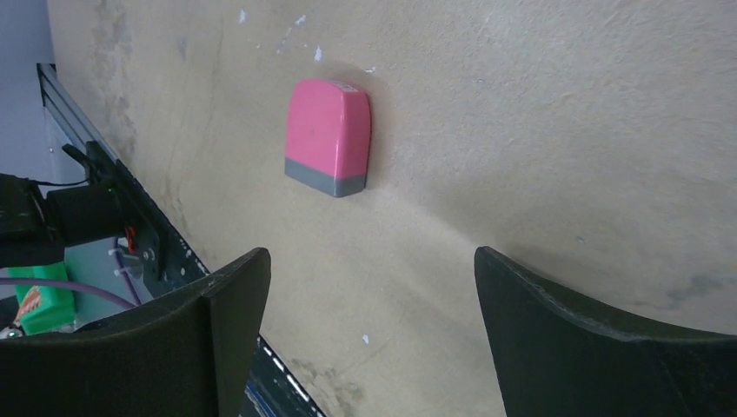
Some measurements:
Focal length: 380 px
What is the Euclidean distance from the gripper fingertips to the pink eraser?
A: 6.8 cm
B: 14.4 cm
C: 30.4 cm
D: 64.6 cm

A

